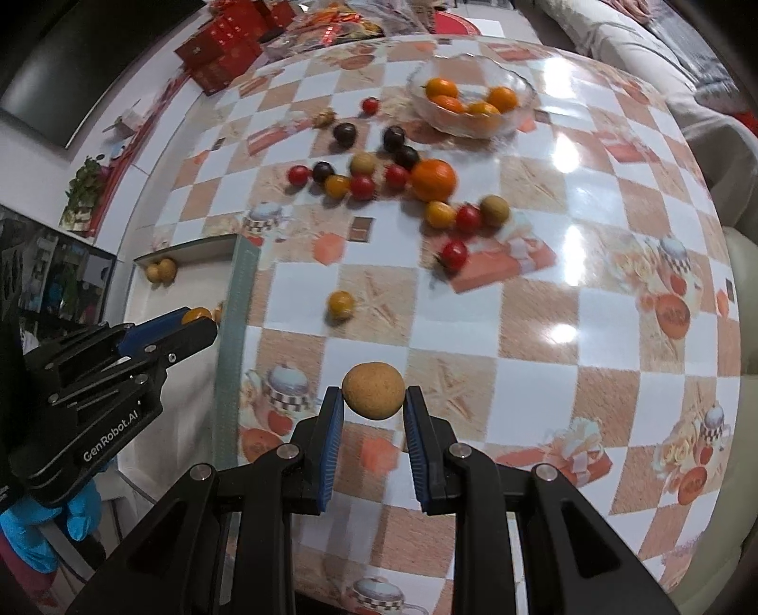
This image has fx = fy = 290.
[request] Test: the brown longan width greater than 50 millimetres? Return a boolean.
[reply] False
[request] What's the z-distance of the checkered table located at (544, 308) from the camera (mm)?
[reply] 194 millimetres.
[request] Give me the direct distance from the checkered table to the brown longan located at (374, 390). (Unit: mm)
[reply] 159 millimetres.
